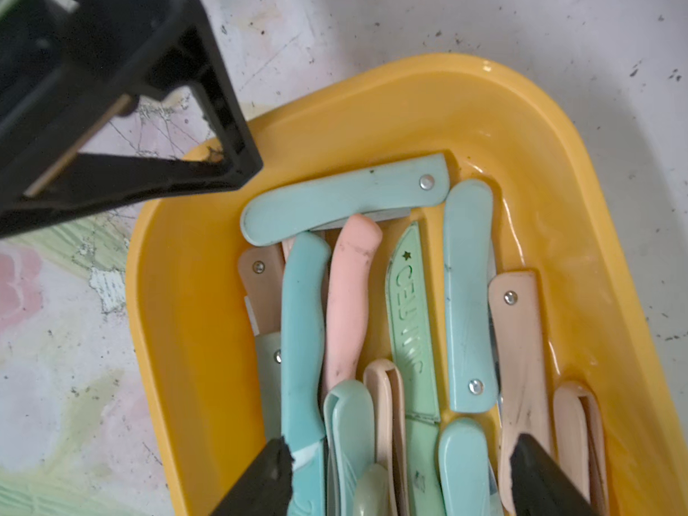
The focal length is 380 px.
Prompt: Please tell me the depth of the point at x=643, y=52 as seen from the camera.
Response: About 14.9 centimeters.

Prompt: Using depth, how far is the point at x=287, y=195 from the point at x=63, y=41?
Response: ~10.6 centimeters

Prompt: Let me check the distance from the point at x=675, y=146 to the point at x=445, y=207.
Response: They're about 10.3 centimeters apart.

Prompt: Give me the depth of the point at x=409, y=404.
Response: Approximately 17.2 centimeters.

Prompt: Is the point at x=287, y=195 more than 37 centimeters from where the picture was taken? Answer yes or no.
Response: No

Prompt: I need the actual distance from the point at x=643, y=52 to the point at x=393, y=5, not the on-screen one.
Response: Close to 11.7 centimeters.

